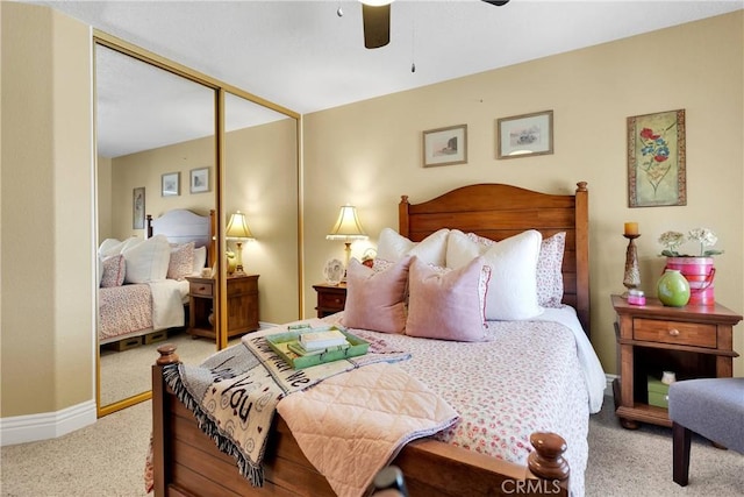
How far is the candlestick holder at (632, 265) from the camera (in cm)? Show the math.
Edge pixels: (631, 235), (631, 289)
True span: about 34.3 cm
Apparent span = 289 - 235 = 54 px
Focal length: about 360 px
Depth = focal length * true span / apparent span = 360 * 34.3 / 54 = 228.7 cm
